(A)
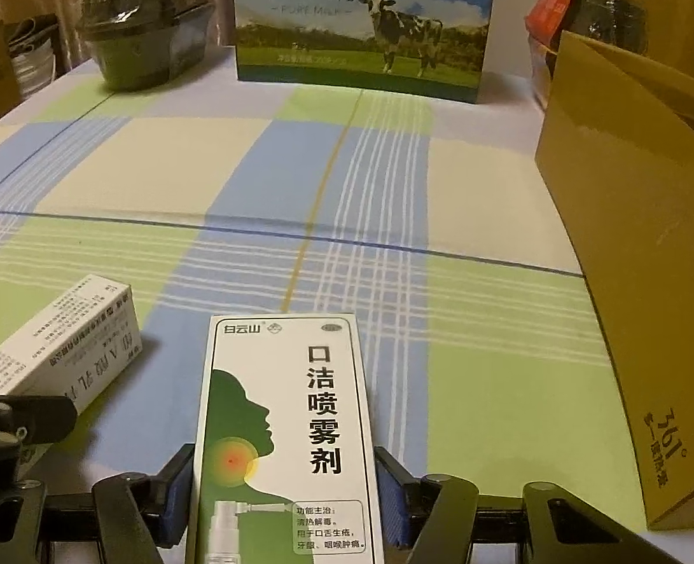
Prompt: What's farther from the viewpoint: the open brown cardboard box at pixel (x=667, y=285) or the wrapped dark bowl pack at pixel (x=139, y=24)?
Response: The wrapped dark bowl pack

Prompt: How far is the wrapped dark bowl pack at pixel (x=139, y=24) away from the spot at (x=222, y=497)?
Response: Approximately 19.7in

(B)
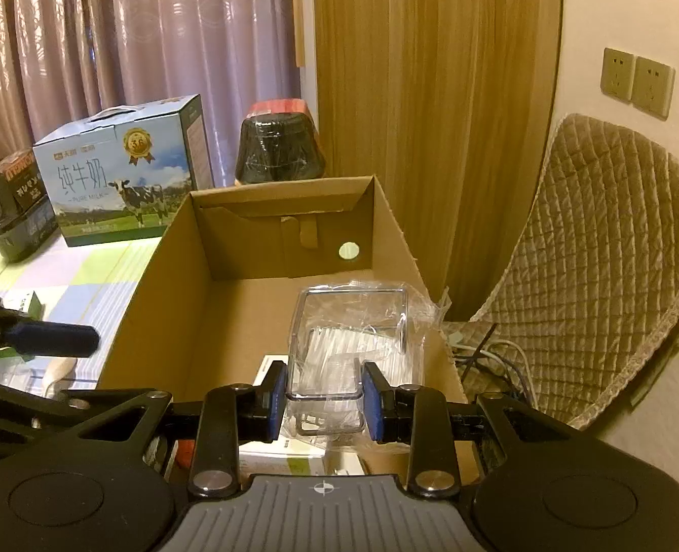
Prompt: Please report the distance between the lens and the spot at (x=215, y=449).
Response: Approximately 2.6in

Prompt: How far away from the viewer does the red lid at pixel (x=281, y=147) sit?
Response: Approximately 18.4in

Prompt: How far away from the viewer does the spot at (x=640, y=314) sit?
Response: Approximately 16.9in

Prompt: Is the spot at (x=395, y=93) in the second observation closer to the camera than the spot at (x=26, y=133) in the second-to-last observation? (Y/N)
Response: N

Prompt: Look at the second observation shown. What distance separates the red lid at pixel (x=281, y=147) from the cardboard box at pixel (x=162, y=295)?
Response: Approximately 10.0in

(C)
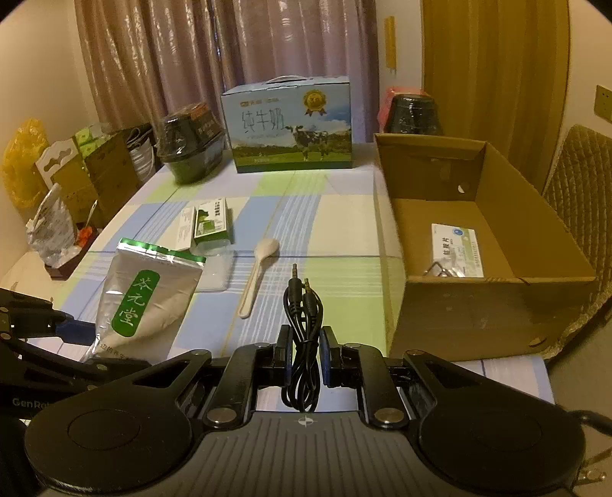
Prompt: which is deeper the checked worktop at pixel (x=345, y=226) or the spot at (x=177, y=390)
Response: The checked worktop at pixel (x=345, y=226)

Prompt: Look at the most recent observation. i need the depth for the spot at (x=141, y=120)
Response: Approximately 58.8in

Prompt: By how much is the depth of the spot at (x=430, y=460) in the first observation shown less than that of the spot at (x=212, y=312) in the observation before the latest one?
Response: 9.5in

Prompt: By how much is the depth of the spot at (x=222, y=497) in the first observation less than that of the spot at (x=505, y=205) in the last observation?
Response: 10.1in

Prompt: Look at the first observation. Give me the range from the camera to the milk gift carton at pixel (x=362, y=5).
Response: Approximately 17.6in

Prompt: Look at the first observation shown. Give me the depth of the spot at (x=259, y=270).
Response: Approximately 10.7in

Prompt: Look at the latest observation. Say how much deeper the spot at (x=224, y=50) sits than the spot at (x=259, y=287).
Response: Approximately 29.9in

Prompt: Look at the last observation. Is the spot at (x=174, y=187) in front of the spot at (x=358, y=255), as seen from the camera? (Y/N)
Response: N

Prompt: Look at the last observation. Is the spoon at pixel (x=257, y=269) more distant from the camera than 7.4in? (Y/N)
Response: Y

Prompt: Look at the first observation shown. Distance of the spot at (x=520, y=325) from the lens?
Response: Approximately 10.0in

